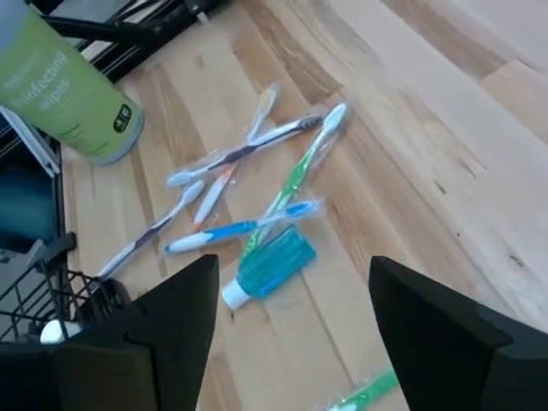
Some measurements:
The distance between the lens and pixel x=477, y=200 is 29.9 cm.
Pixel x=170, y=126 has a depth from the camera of 49.6 cm.
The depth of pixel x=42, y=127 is 44.2 cm.
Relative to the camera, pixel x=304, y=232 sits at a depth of 34.9 cm.
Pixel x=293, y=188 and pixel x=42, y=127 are 32.3 cm apart.
